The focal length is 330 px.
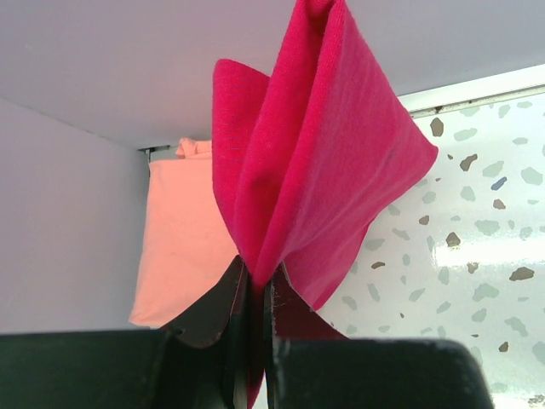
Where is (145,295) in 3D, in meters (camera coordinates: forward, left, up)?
(0.402, 0.162, -0.107)

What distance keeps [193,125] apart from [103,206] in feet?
0.543

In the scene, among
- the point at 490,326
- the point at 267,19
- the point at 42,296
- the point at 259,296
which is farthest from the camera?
the point at 42,296

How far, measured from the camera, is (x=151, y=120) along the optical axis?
0.409 metres

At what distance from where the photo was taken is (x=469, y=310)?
1.010ft

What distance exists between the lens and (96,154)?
0.445 metres

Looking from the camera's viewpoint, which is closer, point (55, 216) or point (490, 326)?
point (490, 326)

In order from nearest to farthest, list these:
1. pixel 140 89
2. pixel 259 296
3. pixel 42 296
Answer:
pixel 259 296, pixel 140 89, pixel 42 296

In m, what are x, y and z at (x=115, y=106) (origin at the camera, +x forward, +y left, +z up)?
(0.373, 0.184, 0.114)

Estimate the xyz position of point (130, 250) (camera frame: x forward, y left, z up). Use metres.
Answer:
(0.478, 0.213, -0.062)

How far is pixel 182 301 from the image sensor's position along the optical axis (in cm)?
39.0

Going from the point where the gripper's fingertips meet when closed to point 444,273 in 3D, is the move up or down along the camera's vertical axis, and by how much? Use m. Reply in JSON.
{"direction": "down", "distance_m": 0.040}

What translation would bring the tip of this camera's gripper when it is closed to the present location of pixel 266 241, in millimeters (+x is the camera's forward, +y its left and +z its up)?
(-41, -5, 13)

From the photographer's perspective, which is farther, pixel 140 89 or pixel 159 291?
pixel 159 291

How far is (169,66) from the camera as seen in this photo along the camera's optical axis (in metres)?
0.295

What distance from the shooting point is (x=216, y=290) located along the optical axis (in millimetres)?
101

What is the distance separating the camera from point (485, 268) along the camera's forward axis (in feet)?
1.007

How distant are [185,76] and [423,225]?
27.4cm

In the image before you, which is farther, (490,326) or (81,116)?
(81,116)

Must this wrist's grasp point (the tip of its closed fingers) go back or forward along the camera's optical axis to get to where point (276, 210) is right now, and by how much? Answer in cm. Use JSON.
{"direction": "back", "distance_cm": 4.2}

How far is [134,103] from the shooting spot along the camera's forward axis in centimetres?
36.6

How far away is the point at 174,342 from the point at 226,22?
0.844ft

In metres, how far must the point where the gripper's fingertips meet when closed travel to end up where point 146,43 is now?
0.214

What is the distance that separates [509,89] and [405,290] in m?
0.219

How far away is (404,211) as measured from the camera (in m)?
0.342

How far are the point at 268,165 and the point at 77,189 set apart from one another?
15.50 inches

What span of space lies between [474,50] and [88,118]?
1.375ft
